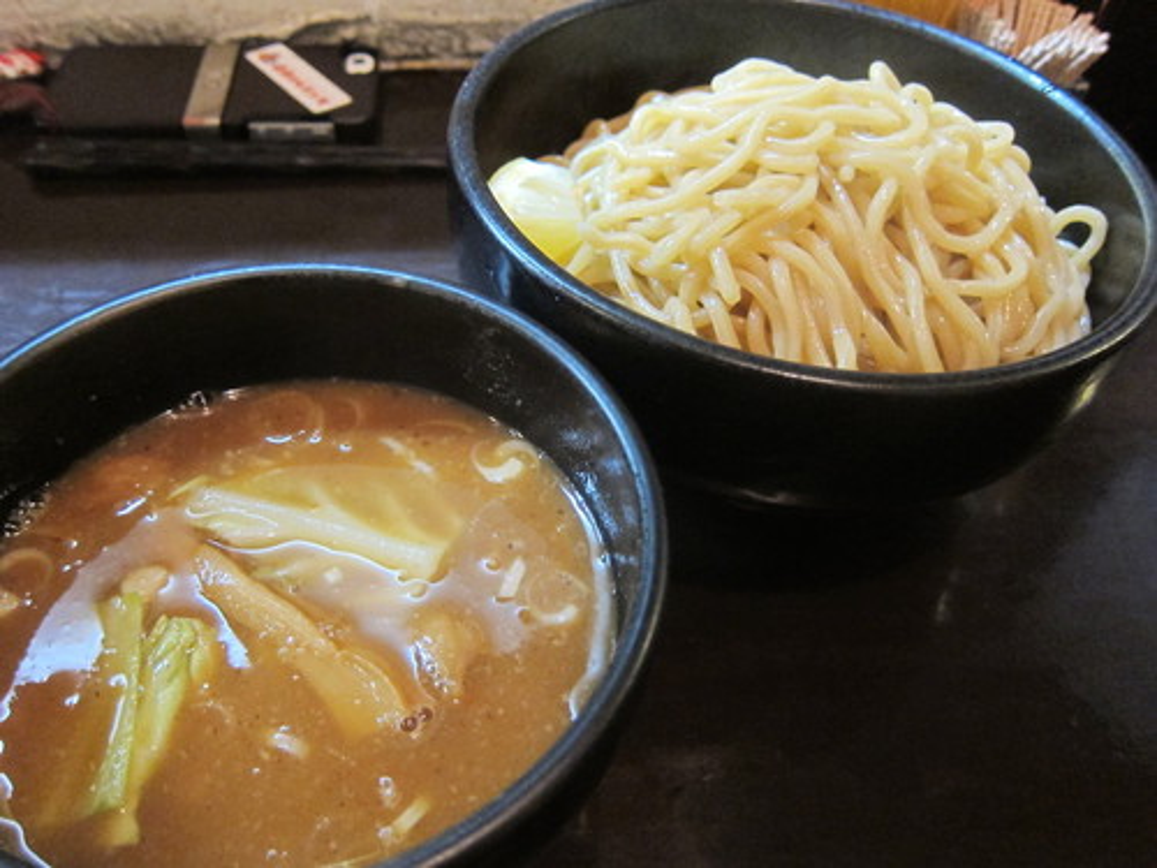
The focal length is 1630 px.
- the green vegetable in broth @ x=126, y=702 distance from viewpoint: 34.3 cm
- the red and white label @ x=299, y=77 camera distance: 57.9 cm
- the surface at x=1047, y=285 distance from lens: 44.4 cm
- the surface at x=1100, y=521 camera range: 44.8 cm
